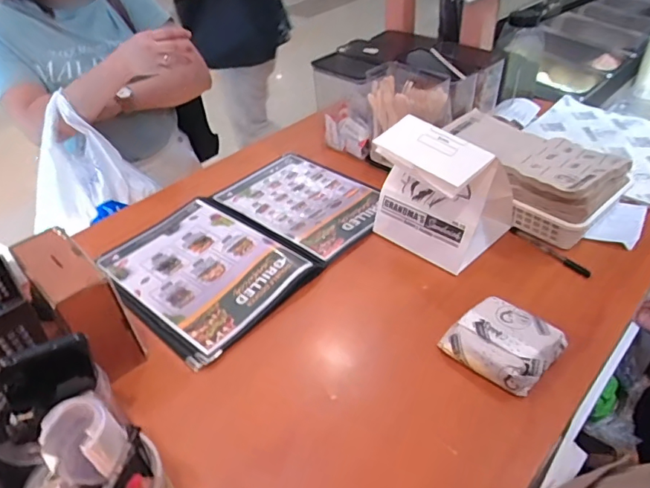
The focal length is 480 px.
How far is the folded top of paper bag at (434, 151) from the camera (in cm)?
69.0
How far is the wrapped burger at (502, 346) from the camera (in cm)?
60.3
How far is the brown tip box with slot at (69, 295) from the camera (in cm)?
61.8
